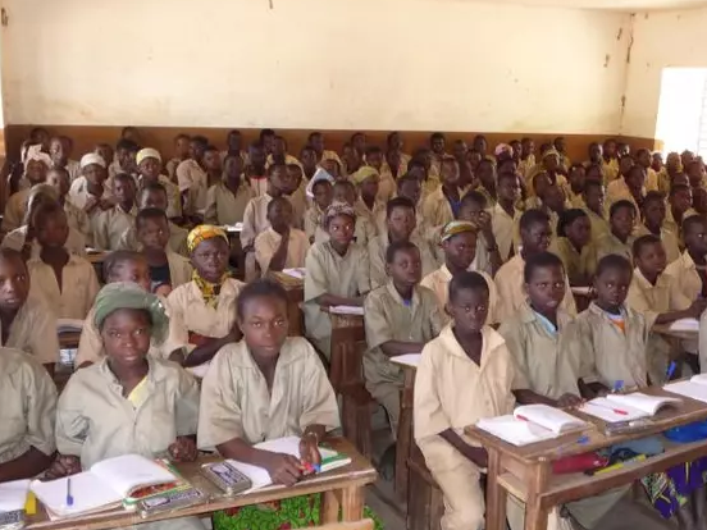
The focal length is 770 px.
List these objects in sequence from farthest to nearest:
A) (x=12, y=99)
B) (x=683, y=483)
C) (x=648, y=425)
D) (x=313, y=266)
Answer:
(x=12, y=99)
(x=313, y=266)
(x=683, y=483)
(x=648, y=425)

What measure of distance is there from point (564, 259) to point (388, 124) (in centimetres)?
576

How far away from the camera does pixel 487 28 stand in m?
10.9

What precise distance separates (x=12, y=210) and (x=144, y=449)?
435cm

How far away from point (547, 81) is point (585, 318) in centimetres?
881

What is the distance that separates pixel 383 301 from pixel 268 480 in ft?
5.82

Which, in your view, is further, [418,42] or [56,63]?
[418,42]

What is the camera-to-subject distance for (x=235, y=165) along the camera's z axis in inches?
292

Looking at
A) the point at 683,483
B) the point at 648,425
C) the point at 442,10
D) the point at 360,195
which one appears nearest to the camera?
the point at 648,425

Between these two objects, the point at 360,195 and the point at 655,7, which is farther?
the point at 655,7

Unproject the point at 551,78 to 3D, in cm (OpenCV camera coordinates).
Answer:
(305, -287, 1163)

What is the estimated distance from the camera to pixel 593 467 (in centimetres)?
270

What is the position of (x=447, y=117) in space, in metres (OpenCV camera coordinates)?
(1.37, -2.16, 11.09)

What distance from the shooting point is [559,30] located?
11.4 metres

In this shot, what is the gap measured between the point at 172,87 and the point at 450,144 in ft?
13.0

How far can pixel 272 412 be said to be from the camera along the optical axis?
9.03 feet

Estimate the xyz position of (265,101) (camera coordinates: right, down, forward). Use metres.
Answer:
(-1.13, -2.12, 9.99)

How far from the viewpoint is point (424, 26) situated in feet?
34.8

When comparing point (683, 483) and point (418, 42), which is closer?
point (683, 483)

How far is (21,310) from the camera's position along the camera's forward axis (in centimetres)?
335

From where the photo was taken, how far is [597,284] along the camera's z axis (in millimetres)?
3570

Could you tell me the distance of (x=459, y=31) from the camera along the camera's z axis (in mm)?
10807

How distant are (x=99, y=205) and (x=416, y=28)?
19.7ft
